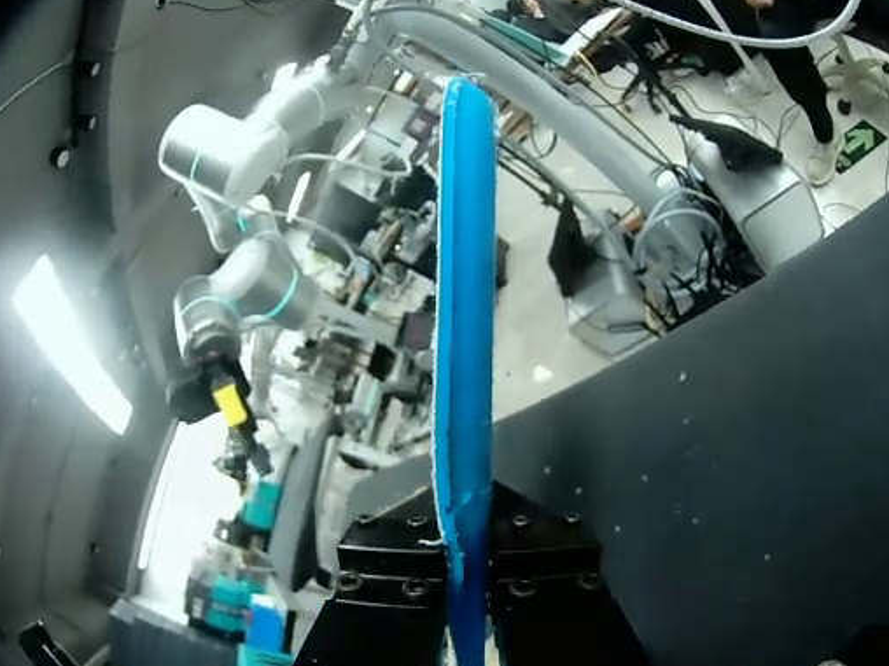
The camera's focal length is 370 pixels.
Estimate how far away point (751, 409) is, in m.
0.152
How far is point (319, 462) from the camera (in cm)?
122.2
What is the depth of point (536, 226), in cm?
218.5
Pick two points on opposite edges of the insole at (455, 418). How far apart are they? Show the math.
True size ~ 1.3 cm
Opposite edges: (433, 418), (492, 420)
Apparent size = sqrt((492 - 433)**2 + (420 - 418)**2) = 59 px
